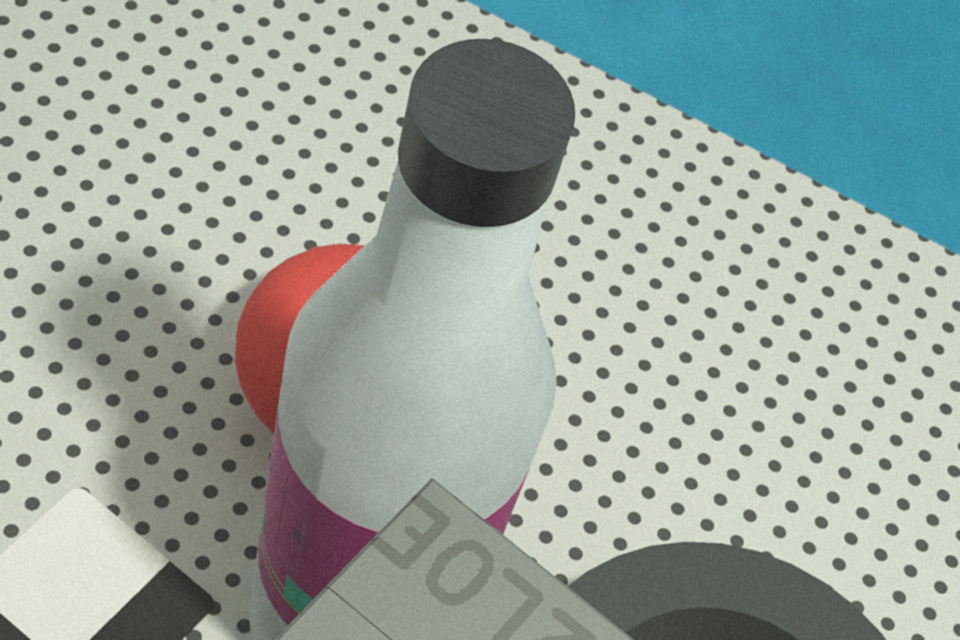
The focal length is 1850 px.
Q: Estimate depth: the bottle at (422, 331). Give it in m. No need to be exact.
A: 0.37 meters
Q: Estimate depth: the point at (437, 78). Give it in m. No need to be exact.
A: 0.33 meters
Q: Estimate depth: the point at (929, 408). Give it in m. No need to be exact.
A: 0.59 meters
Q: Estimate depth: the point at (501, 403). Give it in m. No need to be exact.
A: 0.38 meters
